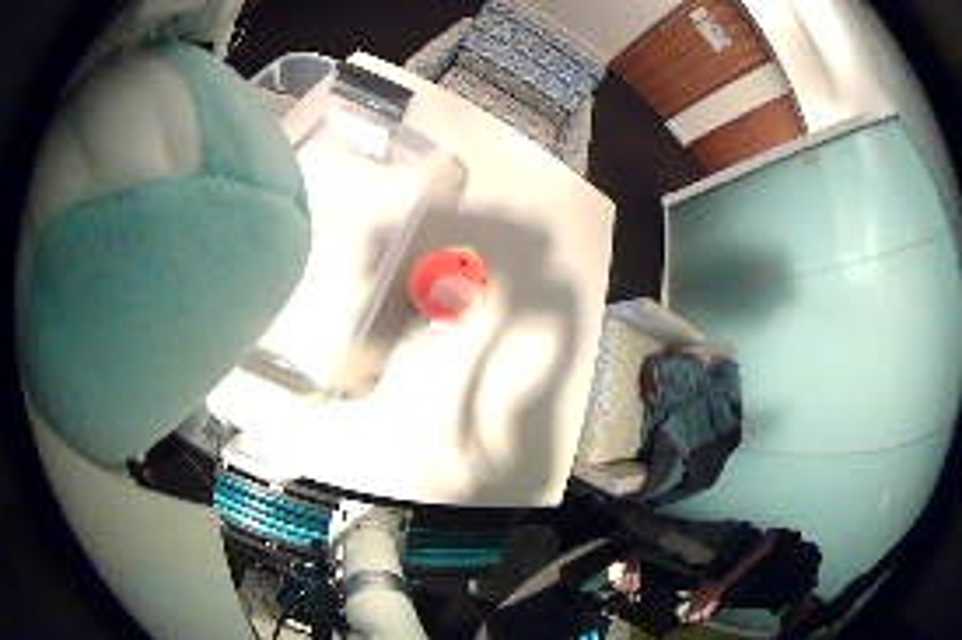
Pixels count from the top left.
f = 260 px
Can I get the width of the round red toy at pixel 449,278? 11.3 cm or so.
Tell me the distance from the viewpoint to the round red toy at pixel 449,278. It's 34.9 cm away.
